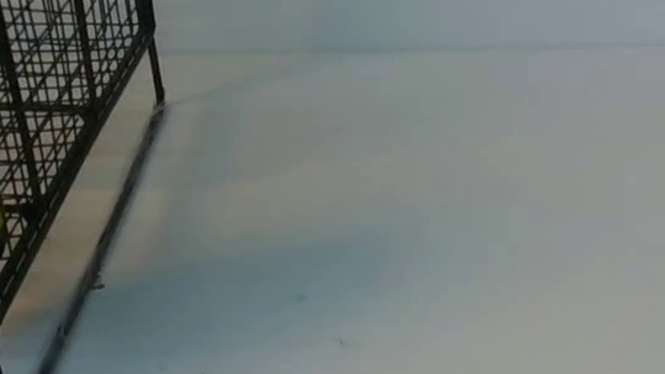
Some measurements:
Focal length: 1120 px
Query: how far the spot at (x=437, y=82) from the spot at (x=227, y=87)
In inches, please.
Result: That's roughly 4.2 in.
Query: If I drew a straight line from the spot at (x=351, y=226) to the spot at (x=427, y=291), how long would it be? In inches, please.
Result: Close to 2.1 in.
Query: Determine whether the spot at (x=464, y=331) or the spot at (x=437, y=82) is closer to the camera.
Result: The spot at (x=464, y=331) is closer to the camera.
